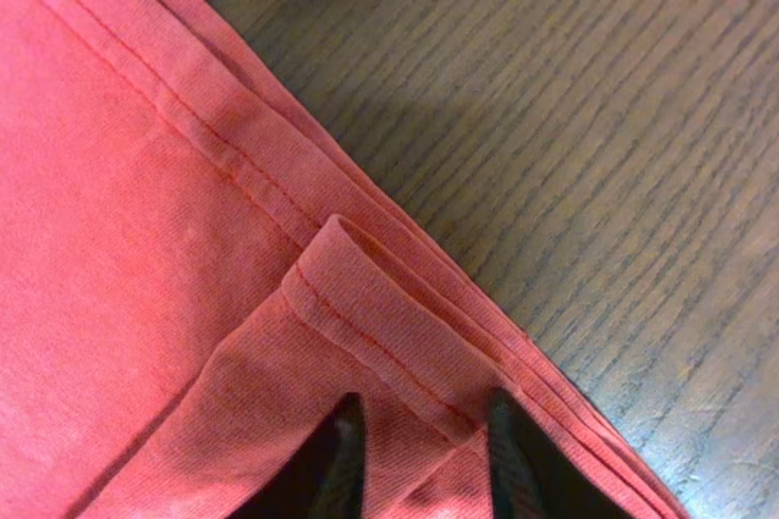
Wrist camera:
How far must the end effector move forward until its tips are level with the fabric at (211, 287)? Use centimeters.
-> 2.4 centimeters.
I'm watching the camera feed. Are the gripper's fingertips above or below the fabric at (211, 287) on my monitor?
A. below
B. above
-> A
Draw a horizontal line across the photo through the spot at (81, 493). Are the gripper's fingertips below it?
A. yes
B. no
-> B
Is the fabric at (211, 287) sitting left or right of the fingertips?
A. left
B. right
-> A
